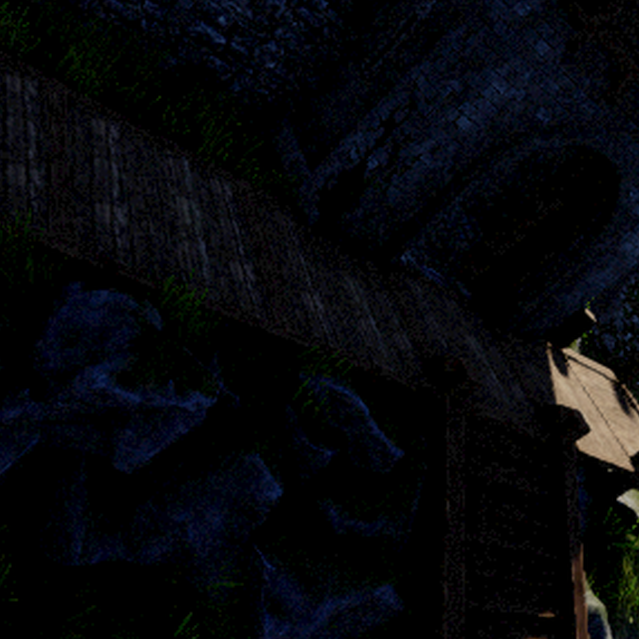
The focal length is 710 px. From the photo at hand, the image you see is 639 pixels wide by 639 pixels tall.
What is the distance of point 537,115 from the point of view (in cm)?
1039

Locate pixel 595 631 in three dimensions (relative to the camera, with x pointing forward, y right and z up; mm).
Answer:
(12023, 4123, -4459)

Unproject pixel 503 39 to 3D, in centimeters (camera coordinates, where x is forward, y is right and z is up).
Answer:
(913, 250, 381)

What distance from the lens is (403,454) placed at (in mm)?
8735

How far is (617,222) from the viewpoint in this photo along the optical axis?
12416 millimetres

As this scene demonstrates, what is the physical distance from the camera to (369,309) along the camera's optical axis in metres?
10.5

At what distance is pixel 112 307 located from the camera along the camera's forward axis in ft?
20.8

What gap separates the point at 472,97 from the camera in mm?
9743

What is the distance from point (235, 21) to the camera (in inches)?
427

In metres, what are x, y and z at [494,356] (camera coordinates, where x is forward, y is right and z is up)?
(12.91, 3.05, -0.51)

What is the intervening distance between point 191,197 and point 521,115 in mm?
5083

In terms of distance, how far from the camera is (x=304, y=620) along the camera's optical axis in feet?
25.4

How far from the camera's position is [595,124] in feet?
35.6

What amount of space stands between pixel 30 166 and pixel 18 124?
2.18 ft
